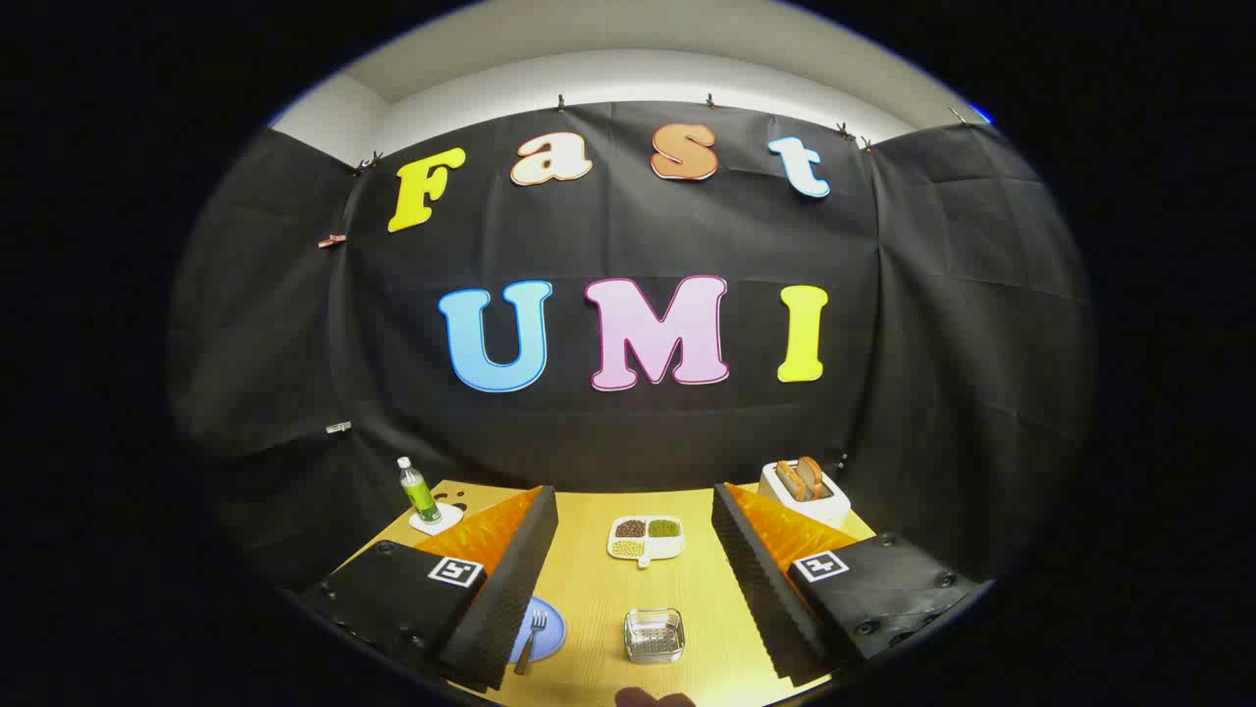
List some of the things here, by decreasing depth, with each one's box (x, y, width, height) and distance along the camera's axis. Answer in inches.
1. colorful letter cutout: [778, 286, 50, 96], 32.9 in
2. colorful letter cutout: [586, 276, 143, 115], 32.2 in
3. colorful letter cutout: [438, 281, 114, 112], 30.3 in
4. colorful letter cutout: [768, 136, 62, 62], 30.2 in
5. colorful letter cutout: [651, 124, 67, 57], 29.8 in
6. colorful letter cutout: [510, 133, 84, 53], 28.9 in
7. colorful letter cutout: [388, 147, 78, 86], 27.1 in
8. green bottle: [397, 457, 45, 67], 22.1 in
9. white divided plate: [606, 516, 78, 53], 21.4 in

